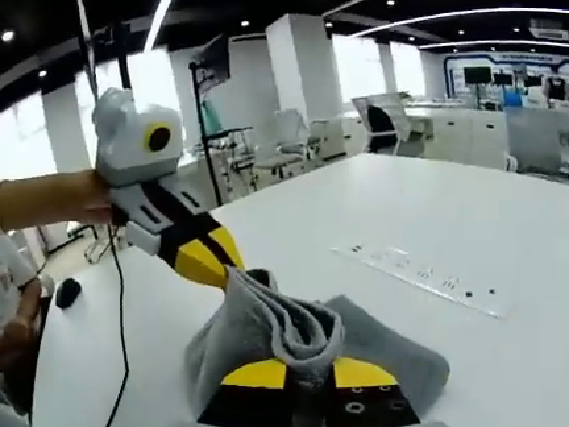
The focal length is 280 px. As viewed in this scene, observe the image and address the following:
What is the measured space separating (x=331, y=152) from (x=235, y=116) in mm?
1737

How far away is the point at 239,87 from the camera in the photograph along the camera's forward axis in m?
4.431

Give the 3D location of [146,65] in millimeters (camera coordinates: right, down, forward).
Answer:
(-2283, -2469, 3740)

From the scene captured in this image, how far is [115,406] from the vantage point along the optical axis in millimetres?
222

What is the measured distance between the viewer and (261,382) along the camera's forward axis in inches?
3.26

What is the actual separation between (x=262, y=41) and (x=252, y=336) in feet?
17.809

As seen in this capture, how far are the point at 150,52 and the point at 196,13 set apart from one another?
1.056 meters

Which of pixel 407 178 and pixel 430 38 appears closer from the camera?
pixel 407 178

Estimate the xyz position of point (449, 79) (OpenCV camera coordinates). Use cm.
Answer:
(394.7, -339.6, 542.9)

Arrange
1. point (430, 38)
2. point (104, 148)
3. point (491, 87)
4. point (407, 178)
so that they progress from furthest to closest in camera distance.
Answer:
point (430, 38) → point (491, 87) → point (407, 178) → point (104, 148)

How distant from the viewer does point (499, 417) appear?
0.133 metres

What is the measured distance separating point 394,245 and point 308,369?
1.231 ft

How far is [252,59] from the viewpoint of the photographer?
4.438m

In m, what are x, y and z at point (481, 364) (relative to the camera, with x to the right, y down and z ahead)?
(0.189, 0.143, 0.191)

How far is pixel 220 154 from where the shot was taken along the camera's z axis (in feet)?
7.593

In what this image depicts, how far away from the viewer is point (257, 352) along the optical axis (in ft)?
0.444

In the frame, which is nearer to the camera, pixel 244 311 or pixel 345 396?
pixel 345 396

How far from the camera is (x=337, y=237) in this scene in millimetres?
496

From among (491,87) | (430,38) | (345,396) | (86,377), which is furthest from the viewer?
(430,38)

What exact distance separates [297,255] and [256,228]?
16.9 cm

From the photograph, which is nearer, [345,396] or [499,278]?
[345,396]

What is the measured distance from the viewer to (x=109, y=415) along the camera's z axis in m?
0.211

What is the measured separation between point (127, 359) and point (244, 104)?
4.719m
